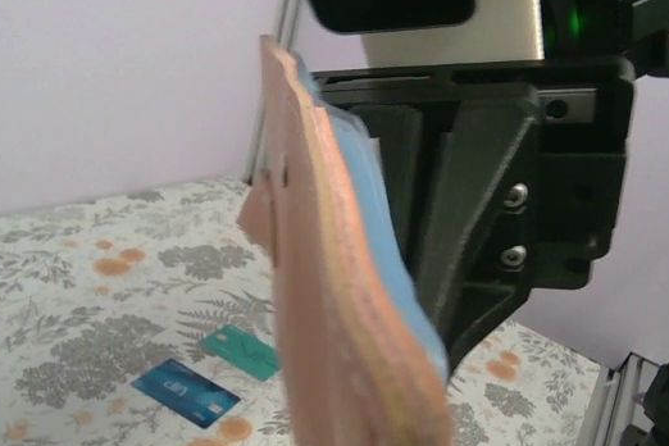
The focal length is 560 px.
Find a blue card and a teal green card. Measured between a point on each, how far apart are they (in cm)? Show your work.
Blue card: pixel (172, 383), depth ≈ 51.0 cm
Teal green card: pixel (232, 345), depth ≈ 58.5 cm
Difference in the image plane ≈ 4.7 cm
Depth difference = 58.5 - 51.0 = 7.5 cm
Total distance = √(difference in the image plane² + depth difference²) = √(4.7² + 7.5²) = 8.9 cm
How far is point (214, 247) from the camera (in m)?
0.759
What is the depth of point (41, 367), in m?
0.482
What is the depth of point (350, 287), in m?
0.077
